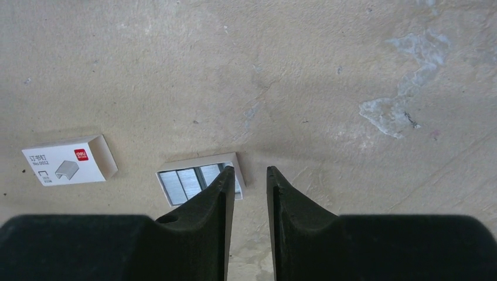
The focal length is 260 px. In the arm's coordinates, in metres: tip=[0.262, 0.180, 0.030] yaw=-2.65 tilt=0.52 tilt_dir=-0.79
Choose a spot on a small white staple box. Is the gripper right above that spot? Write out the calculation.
Small white staple box: pixel (71, 161)
Going straight down, the gripper lands at: (256, 154)
Offset right in the picture ≈ -0.124 m
Offset up in the picture ≈ -0.005 m
Picture right, in the arm's axes = (cos(yaw), sin(yaw)) = (cos(-2.65), sin(-2.65)) = (-0.882, -0.472)
Picture up, in the arm's axes = (-sin(yaw), cos(yaw)) = (0.472, -0.882)
Move = offset right · picture right + offset up · picture up = -0.124 · (-0.882, -0.472) + (-0.005) · (0.472, -0.882) = (0.107, 0.063) m
Goal = tip + move = (0.262, 0.180) + (0.107, 0.063) = (0.369, 0.243) m
Length of the move = √(0.107² + 0.063²) = 0.124 m
Lined up (within 0.02 m)? 0.124 ≥ 0.02, so no
